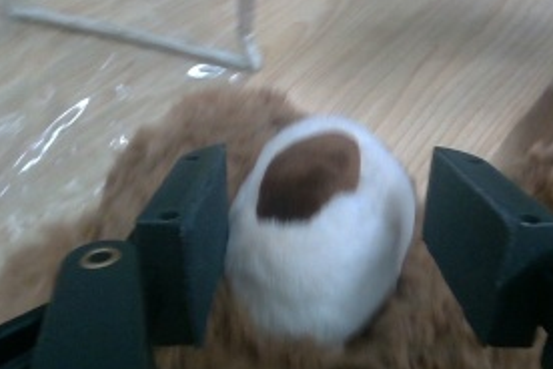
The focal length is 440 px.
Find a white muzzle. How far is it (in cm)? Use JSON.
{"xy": [319, 227], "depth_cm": 10.0}
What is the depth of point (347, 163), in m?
0.11
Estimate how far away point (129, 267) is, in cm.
6.7
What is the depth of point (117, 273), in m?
0.07
